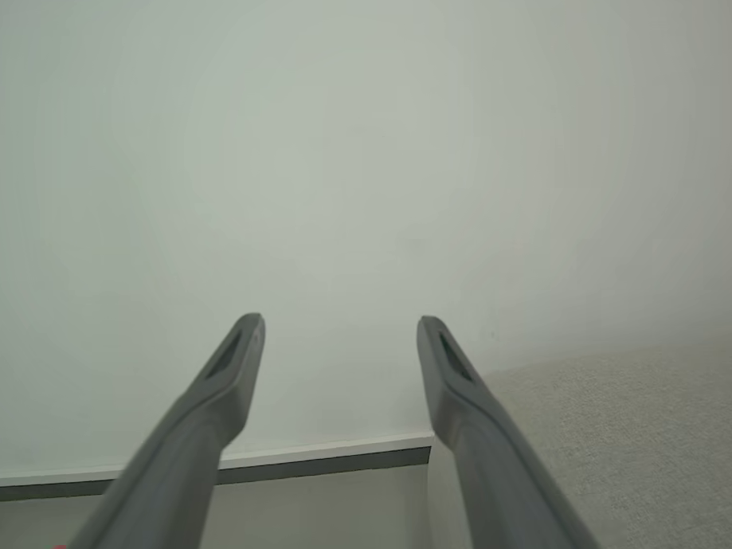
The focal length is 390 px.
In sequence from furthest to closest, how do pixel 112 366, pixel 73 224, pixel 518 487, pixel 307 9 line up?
pixel 112 366 > pixel 73 224 > pixel 307 9 > pixel 518 487

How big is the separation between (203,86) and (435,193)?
1.176ft

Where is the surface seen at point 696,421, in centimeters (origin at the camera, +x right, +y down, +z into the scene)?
(25.3, 11.3, 29.5)

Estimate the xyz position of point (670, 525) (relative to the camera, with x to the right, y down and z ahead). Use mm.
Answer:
(187, 153, 229)

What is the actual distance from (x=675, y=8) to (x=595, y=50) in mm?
112

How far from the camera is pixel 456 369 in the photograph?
9.2cm

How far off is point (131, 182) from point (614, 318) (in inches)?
31.68

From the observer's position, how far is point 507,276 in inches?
25.11

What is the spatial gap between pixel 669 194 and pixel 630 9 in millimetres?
261

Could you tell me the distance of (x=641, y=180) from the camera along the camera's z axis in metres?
0.60

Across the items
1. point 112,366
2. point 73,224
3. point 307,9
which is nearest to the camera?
point 307,9

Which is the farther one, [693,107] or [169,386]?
[169,386]

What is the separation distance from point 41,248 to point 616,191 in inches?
35.45

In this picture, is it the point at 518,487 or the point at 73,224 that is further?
the point at 73,224

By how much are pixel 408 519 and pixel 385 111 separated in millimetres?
646

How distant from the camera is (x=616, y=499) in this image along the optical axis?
0.26 m

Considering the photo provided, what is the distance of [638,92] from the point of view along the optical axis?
1.836 feet

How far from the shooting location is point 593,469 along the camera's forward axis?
28.2 cm

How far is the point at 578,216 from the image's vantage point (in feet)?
2.01

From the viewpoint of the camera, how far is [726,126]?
573mm

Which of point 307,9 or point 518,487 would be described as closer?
point 518,487

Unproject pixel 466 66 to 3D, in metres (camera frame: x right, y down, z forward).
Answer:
(0.133, -0.278, 0.545)

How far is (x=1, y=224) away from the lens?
584 mm
